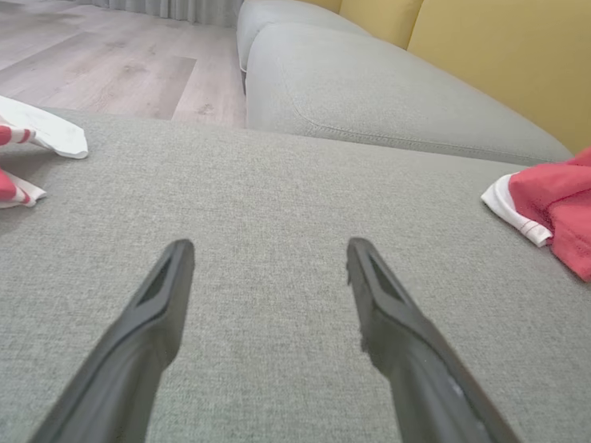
Along the camera's viewing axis, the spot at x=573, y=397 is 19.3 cm out.
Along the camera's viewing axis, the spot at x=541, y=60 is 90.5 cm out.
Along the camera's viewing axis, the spot at x=279, y=13 is 172.5 cm out.
